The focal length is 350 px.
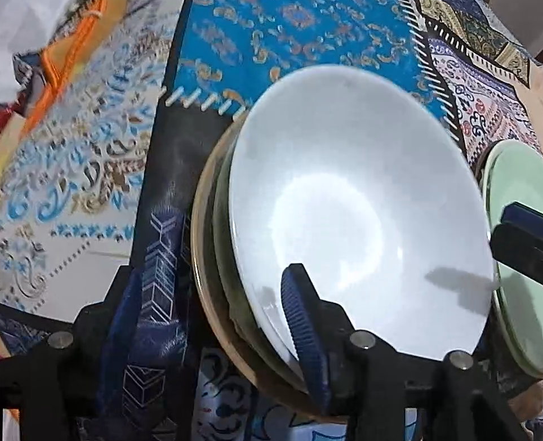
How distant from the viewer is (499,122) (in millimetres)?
268

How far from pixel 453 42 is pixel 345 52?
16.8 cm

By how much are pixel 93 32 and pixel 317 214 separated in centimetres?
27.4

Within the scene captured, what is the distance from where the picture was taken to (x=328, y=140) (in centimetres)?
16.0

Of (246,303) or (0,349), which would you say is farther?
(0,349)

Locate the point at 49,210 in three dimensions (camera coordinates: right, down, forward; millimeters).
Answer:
(-116, -3, 156)

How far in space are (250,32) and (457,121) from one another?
6.99 inches

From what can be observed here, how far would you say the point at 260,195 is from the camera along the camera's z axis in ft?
0.475

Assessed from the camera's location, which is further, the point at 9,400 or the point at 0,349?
the point at 0,349

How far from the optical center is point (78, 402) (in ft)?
0.193

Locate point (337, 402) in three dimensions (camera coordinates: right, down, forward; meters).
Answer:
(0.016, 0.041, 0.069)

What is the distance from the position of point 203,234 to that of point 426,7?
1.151 feet

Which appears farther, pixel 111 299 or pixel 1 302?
pixel 1 302

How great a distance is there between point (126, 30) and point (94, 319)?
0.815 ft

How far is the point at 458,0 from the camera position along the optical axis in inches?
18.23

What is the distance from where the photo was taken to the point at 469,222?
161 mm

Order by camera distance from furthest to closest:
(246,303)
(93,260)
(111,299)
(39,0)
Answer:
(39,0)
(93,260)
(246,303)
(111,299)

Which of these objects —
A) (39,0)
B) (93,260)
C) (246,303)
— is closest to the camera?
(246,303)

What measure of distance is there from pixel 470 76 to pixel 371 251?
26.2cm

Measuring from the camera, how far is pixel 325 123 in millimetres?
154

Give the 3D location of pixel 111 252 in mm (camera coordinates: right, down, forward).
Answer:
(-71, 16, 145)

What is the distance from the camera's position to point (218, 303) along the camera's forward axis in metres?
0.119

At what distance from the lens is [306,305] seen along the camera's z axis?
0.316 ft
